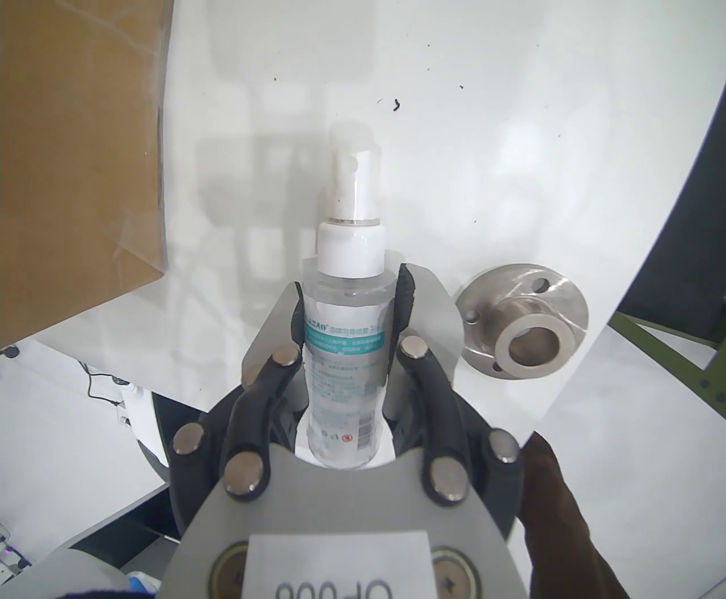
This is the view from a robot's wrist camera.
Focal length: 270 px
What is the distance between the camera and the spot at (554, 149), in cm? Just the number.
10
what depth is the spot at (440, 262) at
(in cm) Just the number.
12
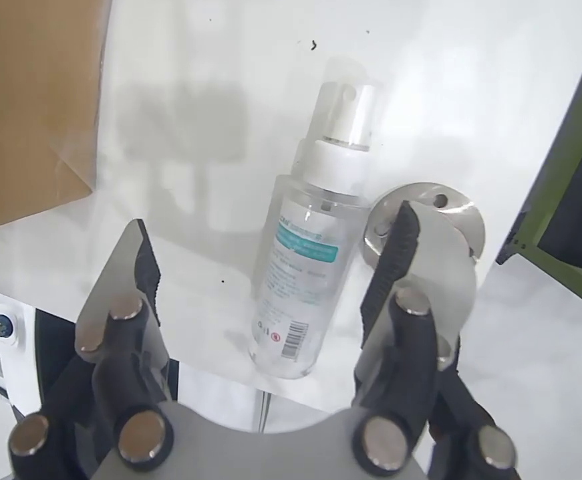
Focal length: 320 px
What is the distance between the camera and the spot at (115, 13), in cm? Just the number.
15
what depth is the spot at (578, 317) at
(in cm) Just the number.
81
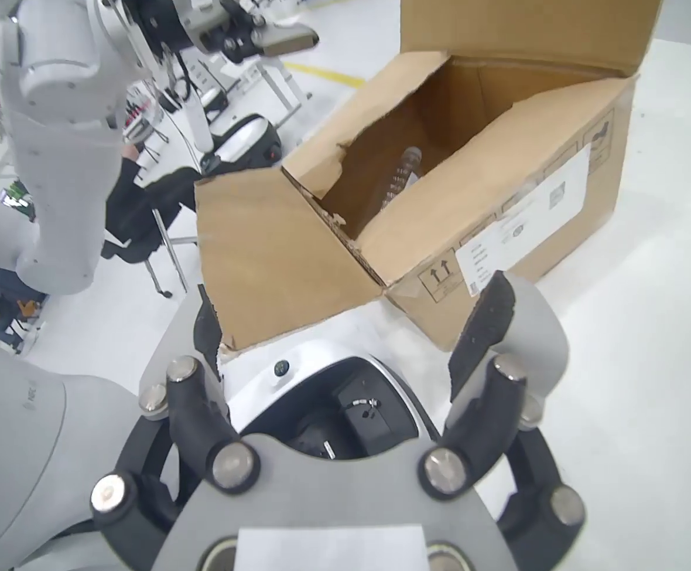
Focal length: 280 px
What is the distance between the camera and the spot at (334, 157), in cm? Just the number.
31
what depth is the spot at (462, 246) at
(in cm) Just the number.
20
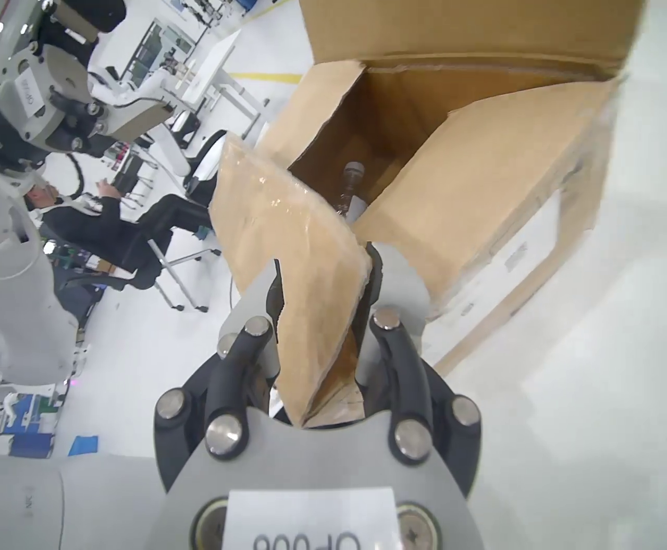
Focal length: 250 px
What is the distance between the camera and the spot at (243, 325), in cm? Just the number.
9
what depth is the spot at (117, 398) at
(in cm) Just the number.
229
